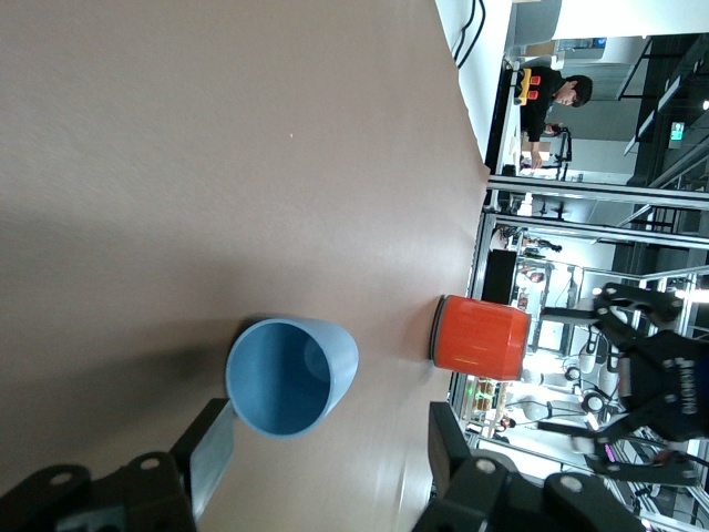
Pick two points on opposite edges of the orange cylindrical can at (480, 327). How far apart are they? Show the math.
Physical span: about 16.9 cm
Edge pixels: (472, 373), (486, 302)
Span in pixels = sqrt((486 - 472)^2 + (373 - 302)^2) = 72 px
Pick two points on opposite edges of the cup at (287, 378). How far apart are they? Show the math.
Physical span: about 9.4 cm
Edge pixels: (226, 378), (352, 378)
Span in pixels = 352 - 226 = 126 px
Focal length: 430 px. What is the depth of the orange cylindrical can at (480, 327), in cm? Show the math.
Distance = focal length * physical span / span in pixels = 430 * 16.9 / 72 = 100.9 cm
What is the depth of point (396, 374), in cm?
73.9
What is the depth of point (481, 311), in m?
0.98
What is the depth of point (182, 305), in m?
0.25
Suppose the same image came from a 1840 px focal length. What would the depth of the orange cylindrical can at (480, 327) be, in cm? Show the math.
Distance = focal length * physical span / span in pixels = 1840 * 16.9 / 72 = 431.9 cm
